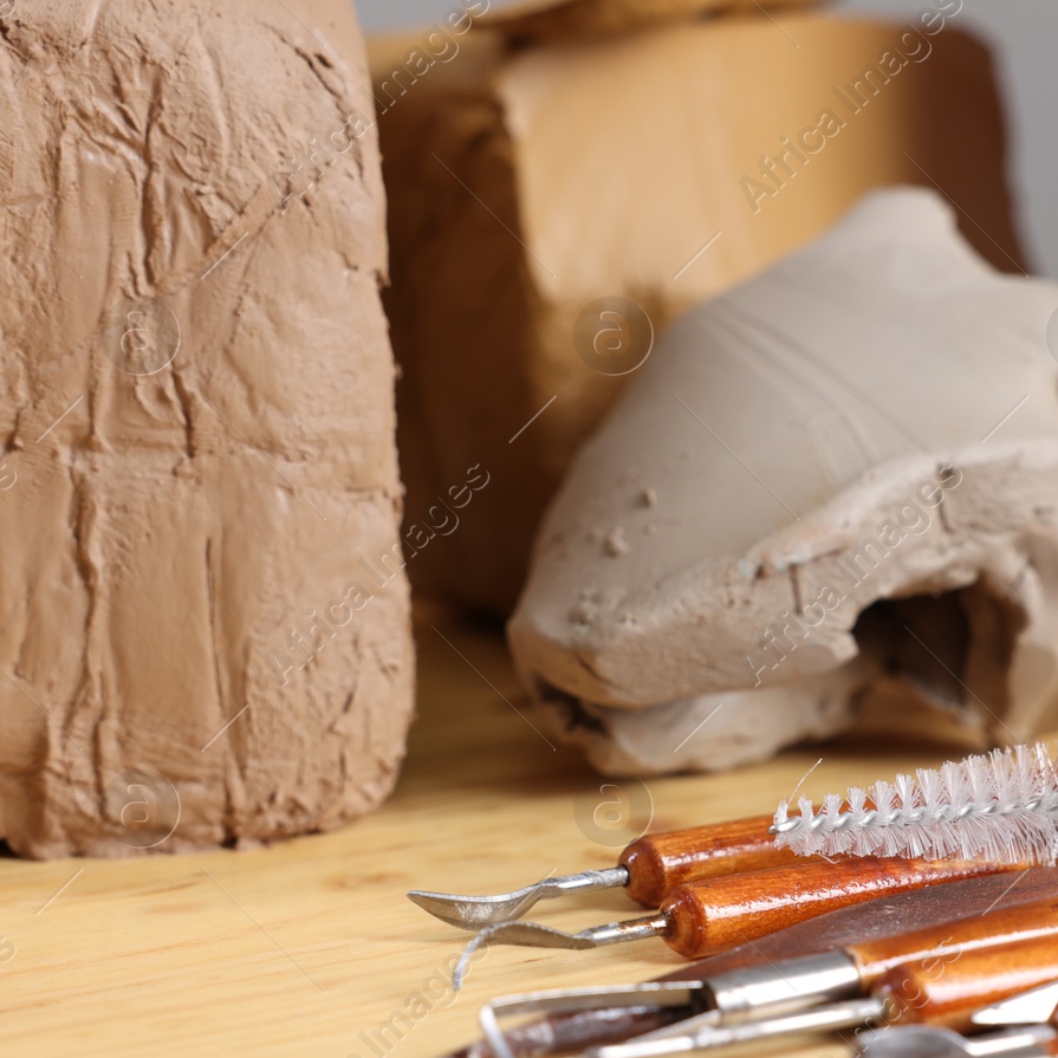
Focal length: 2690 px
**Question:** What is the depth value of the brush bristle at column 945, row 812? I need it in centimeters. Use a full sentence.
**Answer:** Along the camera's viewing axis, the brush bristle at column 945, row 812 is 33.4 cm out.

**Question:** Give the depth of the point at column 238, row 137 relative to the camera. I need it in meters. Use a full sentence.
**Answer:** From the viewpoint of this photo, the point at column 238, row 137 is 0.345 m away.

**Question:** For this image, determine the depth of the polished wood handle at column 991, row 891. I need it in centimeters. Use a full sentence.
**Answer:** The distance from the camera to the polished wood handle at column 991, row 891 is 33.0 cm.

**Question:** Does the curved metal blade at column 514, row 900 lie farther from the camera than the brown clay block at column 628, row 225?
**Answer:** no

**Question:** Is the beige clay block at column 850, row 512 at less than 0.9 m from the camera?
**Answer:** yes

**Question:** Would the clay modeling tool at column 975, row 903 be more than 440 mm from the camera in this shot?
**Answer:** no

